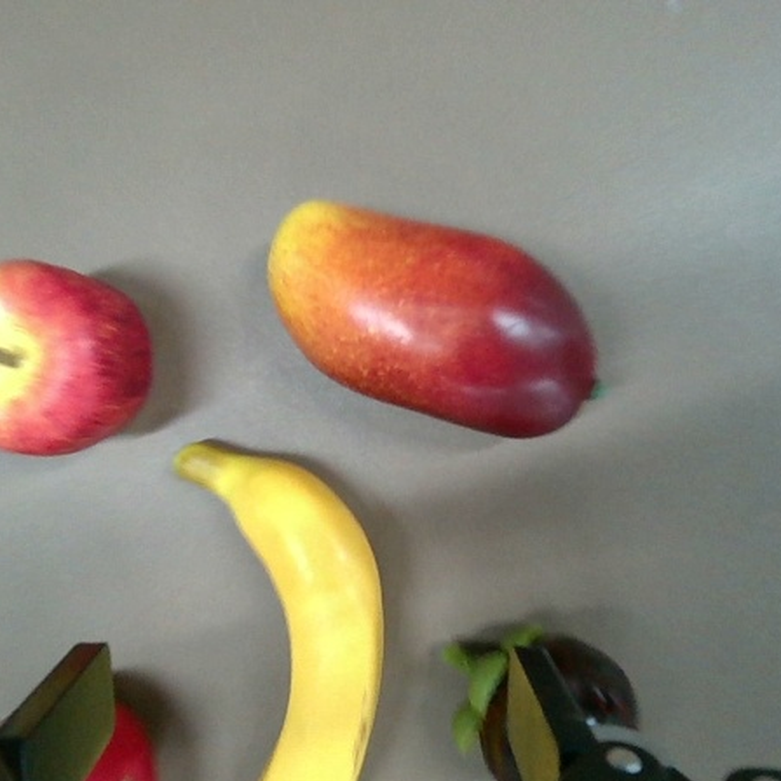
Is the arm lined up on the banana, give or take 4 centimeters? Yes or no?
yes
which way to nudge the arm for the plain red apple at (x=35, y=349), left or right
left
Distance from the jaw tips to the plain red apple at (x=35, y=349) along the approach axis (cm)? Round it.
6 centimeters
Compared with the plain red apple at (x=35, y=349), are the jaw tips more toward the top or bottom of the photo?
bottom
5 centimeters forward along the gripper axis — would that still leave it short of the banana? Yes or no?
yes
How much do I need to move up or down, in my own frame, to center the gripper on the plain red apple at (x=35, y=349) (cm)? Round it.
8 centimeters up
